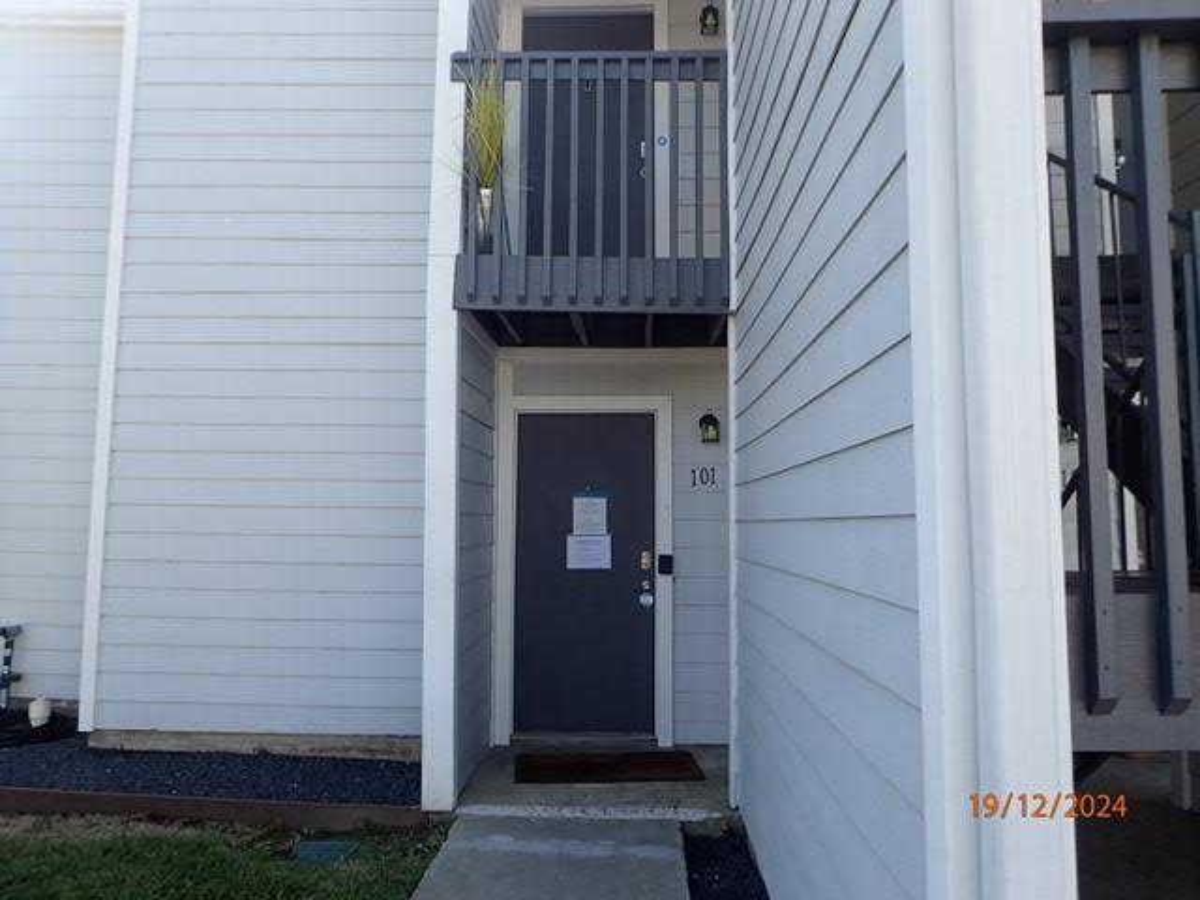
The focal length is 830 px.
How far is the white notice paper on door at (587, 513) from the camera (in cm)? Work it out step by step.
Endpoints: (589, 495), (589, 536)
Actual span ≈ 23.1 cm
Apparent span = 536 − 495 = 41 px
Depth = focal length × actual span ÷ apparent span = 830 × 23.1 ÷ 41 = 467.6 cm
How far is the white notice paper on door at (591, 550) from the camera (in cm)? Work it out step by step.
Endpoints: (565, 552), (612, 552)
Actual span ≈ 26.2 cm
Apparent span = 612 − 565 = 47 px
Depth = focal length × actual span ÷ apparent span = 830 × 26.2 ÷ 47 = 462.7 cm
